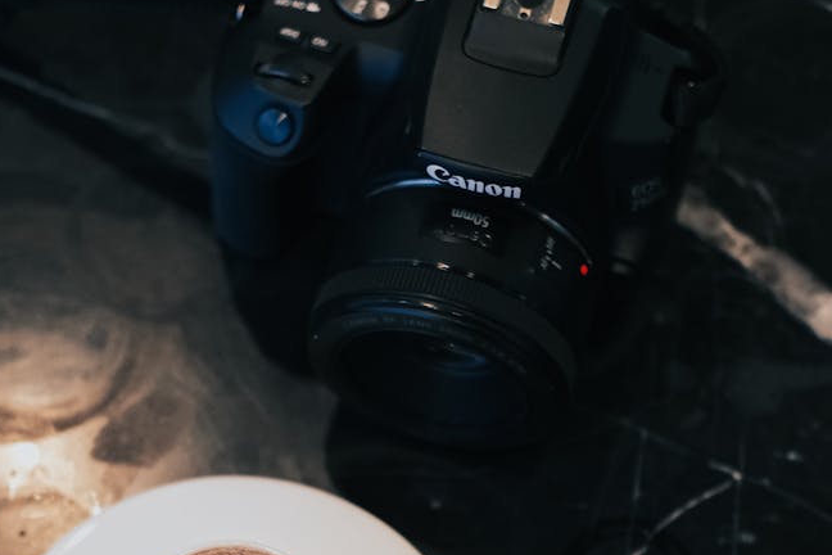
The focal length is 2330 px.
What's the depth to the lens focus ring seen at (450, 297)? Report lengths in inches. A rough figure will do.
About 23in from the camera.
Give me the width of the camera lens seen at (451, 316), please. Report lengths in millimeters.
It's about 66mm across.
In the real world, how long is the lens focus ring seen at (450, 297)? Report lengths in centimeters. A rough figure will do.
That's around 6cm.
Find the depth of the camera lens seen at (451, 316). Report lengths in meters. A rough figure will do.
Depth: 0.58m.
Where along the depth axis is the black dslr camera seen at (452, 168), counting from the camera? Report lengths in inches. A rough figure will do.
Roughly 23in from the viewpoint.
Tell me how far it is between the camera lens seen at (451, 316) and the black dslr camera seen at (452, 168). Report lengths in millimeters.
Roughly 36mm in a straight line.
